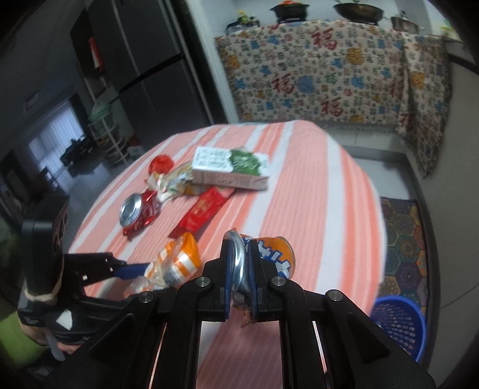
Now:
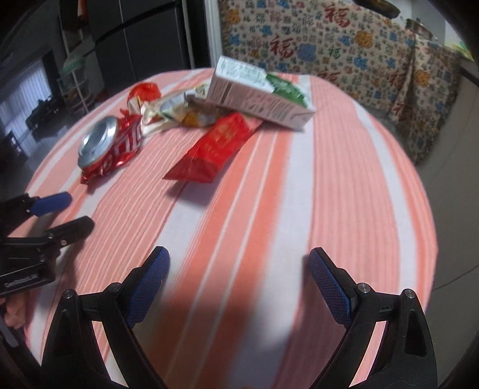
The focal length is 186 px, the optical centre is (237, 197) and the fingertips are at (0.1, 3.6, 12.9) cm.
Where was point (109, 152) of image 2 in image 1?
[139, 216]
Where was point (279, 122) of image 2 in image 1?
[246, 187]
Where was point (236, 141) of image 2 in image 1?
[211, 209]
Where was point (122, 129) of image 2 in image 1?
[145, 203]
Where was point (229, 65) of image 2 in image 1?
[202, 154]
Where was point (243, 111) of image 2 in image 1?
[218, 185]
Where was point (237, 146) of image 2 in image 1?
[213, 212]
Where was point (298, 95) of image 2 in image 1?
[254, 166]
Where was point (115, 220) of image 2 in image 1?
[144, 259]
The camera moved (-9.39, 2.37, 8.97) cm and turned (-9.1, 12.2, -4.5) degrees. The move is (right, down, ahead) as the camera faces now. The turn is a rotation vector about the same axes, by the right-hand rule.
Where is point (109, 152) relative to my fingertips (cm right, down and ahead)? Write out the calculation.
In image 1: (139, 216)
Lens distortion: too large to triangulate
Estimated depth ~ 14.7 cm
Right of the camera ~ -12.6 cm
Down from the camera ~ -4.4 cm
From the fingertips = (right, down, depth) - fingertips = (-12.6, -4.4, 14.7) - (0.1, 3.6, 12.9) = (-12.7, -8.0, 1.8) cm
Would closing now pinch that exact spot? no
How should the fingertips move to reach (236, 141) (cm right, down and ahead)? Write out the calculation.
In image 1: (211, 209)
Lens distortion: small
With the camera's turn undone = (211, 209) rotated by (9.1, -12.2, 4.5) degrees = (169, 175)
Disparity in x = 169 - 236 = -67 px
Pixels from centre = 169 - 237 = -68 px
Depth = (focal length * move right - pixels from centre * move ahead) / disparity = (186 * (-9.39) - (-68) * 8.97) / (-67) = (-1746.54 - (-609.96)) / (-67) = -1136.58 / (-67) = 17.0 cm
Right of the camera ~ -0.1 cm
Down from the camera ~ -5.3 cm
From the fingertips = (right, down, depth) - fingertips = (-0.1, -5.3, 17.0) - (0.1, 3.6, 12.9) = (-0.2, -8.9, 4.1) cm
Would closing now pinch that exact spot? no
